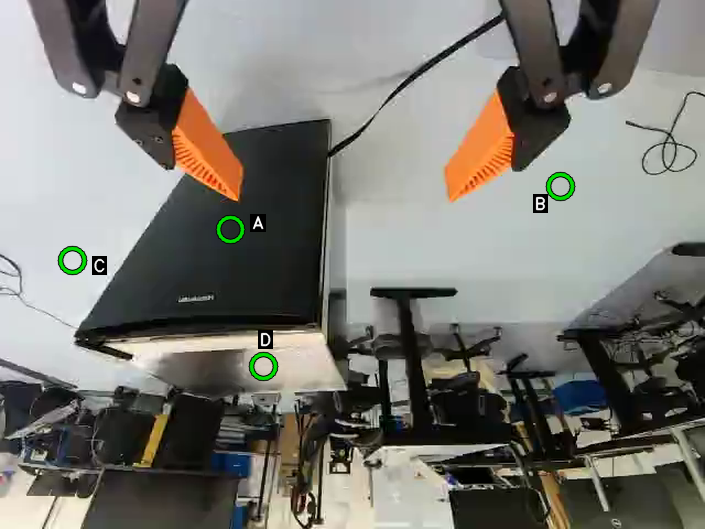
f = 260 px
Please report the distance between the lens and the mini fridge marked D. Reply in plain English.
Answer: The estimated depth of the mini fridge marked D from the camera is 0.59 m.
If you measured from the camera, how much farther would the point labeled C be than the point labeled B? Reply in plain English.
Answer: The point labeled C sits deeper in the scene than the point labeled B, by 0.41 m.
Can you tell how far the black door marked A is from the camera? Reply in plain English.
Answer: Measured from the camera, the black door marked A is 0.61 m away.
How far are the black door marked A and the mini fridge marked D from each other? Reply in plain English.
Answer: In the real scene, the black door marked A and the mini fridge marked D are separated by 0.32 m, point to point.
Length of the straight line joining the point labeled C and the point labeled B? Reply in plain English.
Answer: The straight-line distance between the point labeled C and the point labeled B is 2.63 m.
